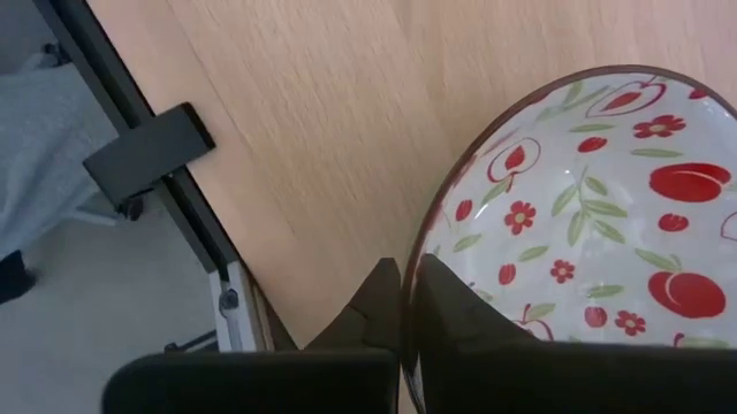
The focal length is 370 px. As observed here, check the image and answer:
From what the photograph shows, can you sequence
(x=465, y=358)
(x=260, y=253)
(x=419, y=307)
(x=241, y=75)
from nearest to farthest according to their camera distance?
(x=465, y=358)
(x=419, y=307)
(x=241, y=75)
(x=260, y=253)

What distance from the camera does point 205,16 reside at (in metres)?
0.166

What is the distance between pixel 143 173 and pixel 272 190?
0.061 metres

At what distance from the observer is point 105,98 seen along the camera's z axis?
0.566ft

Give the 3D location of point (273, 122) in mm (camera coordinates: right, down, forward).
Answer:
(-45, -42, 179)

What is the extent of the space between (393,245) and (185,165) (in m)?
0.111

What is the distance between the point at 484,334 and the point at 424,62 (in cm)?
14.4

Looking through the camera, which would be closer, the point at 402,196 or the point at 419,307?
the point at 419,307

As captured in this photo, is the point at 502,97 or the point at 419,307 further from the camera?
the point at 502,97

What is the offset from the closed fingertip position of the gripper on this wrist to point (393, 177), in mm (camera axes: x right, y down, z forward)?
(3, -34, 78)

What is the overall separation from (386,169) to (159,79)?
0.376 feet

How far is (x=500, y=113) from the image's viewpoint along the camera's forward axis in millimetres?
182

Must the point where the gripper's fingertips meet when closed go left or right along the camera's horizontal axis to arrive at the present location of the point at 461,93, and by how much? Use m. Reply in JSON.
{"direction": "right", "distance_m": 0.035}

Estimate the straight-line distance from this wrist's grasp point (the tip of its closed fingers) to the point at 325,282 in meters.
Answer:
0.099

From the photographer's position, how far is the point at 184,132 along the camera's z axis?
0.174 metres

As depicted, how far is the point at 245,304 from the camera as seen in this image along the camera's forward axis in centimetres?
18.8

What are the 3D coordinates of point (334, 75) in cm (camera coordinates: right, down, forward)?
(-1.5, -6.3, 17.5)

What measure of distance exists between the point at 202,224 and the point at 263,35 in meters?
0.100

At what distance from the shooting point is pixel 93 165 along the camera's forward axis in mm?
175

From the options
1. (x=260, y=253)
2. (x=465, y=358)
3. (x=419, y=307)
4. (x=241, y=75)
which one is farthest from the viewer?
(x=260, y=253)

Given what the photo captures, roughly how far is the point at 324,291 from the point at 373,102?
4.00 inches

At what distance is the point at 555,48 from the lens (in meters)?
0.177

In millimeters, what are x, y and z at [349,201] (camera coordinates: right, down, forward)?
(-9, -3, 190)

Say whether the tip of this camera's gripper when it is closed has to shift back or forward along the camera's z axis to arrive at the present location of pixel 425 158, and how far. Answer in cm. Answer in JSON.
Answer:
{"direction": "forward", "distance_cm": 7.5}

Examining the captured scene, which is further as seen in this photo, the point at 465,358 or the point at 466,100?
the point at 466,100

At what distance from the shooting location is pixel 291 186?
0.613 ft

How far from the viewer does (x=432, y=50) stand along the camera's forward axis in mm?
174
